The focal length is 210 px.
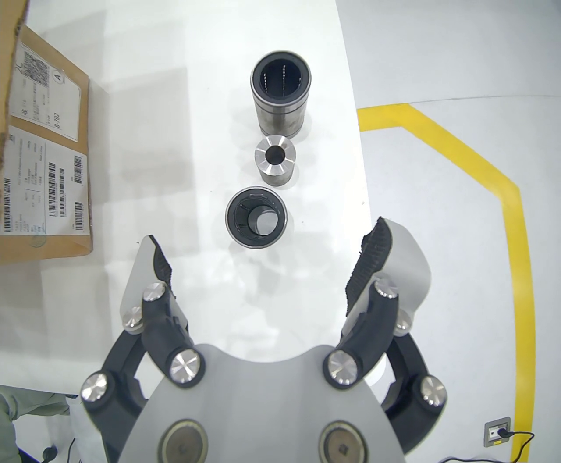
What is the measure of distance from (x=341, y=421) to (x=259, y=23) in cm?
35.9

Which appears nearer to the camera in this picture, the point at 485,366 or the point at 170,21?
the point at 170,21

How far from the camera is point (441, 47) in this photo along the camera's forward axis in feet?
2.672

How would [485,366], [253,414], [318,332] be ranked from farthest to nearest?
[485,366] → [318,332] → [253,414]

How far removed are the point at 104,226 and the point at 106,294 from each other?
84 millimetres

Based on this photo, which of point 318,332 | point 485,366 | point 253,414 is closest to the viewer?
point 253,414

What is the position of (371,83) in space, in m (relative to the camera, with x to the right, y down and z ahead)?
(0.401, -0.571, 0.827)

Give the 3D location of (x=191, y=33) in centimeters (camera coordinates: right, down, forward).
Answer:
(-10.6, -24.1, 25.2)

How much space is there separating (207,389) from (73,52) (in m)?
0.440

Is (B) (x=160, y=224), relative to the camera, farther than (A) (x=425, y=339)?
No

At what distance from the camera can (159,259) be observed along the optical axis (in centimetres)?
9.9

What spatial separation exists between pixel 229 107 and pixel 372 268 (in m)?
0.243

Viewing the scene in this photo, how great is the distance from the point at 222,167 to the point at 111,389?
21.9 centimetres

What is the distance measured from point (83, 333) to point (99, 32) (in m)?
0.407

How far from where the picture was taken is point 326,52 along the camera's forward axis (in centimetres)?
23.8

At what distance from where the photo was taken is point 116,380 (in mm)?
62

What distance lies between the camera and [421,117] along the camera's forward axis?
80.0cm

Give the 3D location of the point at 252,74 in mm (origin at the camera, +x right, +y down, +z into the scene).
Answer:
(-19, -126, 174)

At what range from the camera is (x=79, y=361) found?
246 mm

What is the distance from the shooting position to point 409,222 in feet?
2.565

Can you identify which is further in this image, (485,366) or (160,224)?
(485,366)

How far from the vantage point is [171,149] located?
249 millimetres

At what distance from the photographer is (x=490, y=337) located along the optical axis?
2.392 feet
